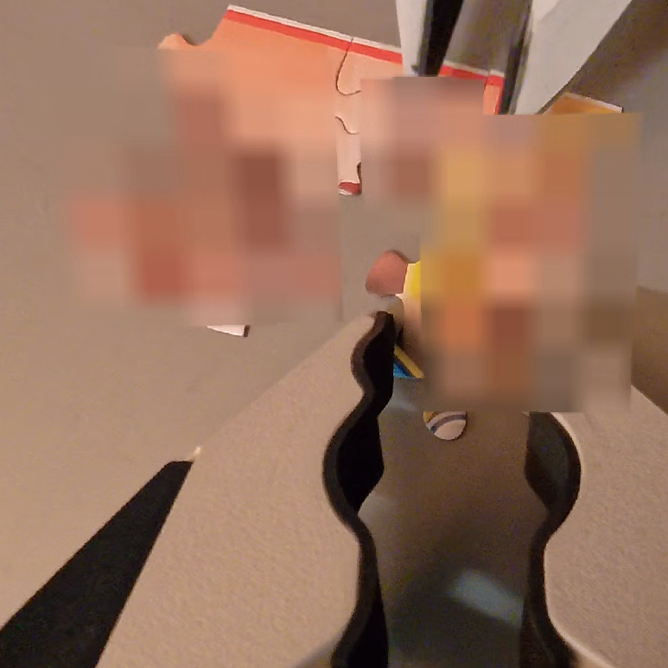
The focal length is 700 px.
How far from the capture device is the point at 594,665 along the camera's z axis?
62 mm

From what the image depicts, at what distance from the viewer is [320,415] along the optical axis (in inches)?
4.19

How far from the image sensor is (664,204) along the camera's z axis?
0.151m

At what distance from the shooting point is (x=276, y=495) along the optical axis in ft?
0.300

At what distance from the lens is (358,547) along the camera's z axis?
81 mm
